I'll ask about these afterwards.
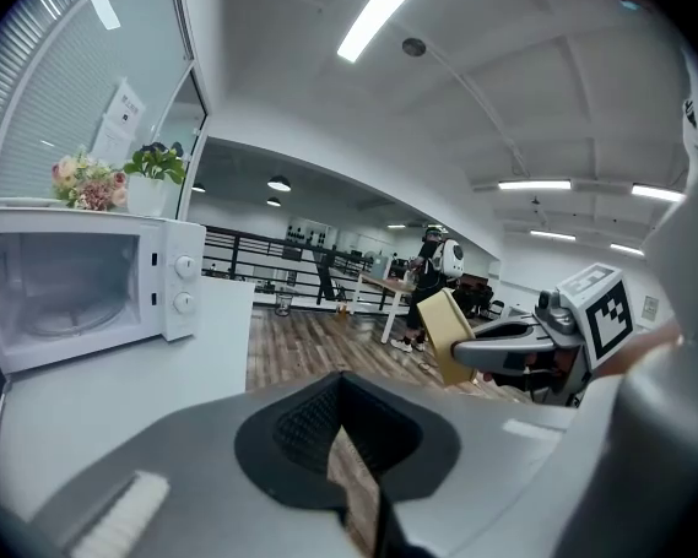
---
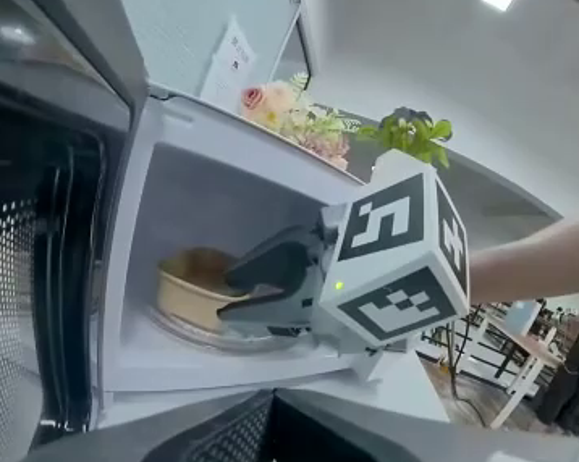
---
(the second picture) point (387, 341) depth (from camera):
0.15 metres
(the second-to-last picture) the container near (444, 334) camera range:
0.20 metres
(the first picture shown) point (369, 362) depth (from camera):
1.79 metres
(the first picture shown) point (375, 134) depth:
2.54 metres
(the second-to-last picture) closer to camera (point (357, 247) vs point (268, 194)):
point (268, 194)
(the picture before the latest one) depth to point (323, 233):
4.02 metres
